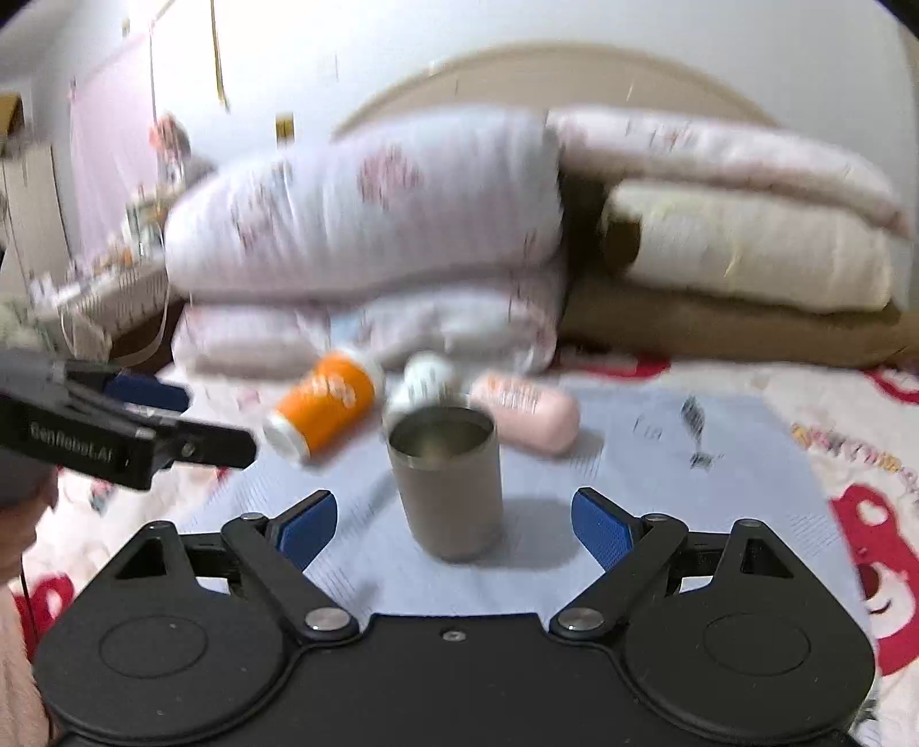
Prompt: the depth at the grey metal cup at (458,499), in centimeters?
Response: It's roughly 27.9 centimeters from the lens.

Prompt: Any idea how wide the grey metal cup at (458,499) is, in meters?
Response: About 0.071 meters, judging by the image.

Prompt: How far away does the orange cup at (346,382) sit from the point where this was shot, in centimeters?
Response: 46.0 centimeters from the camera.

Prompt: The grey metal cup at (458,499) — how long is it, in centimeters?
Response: I'd say 11.9 centimeters.

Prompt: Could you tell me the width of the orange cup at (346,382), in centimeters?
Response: 7.2 centimeters, roughly.

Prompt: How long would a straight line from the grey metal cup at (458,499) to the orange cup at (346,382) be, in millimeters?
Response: Approximately 234 millimeters.

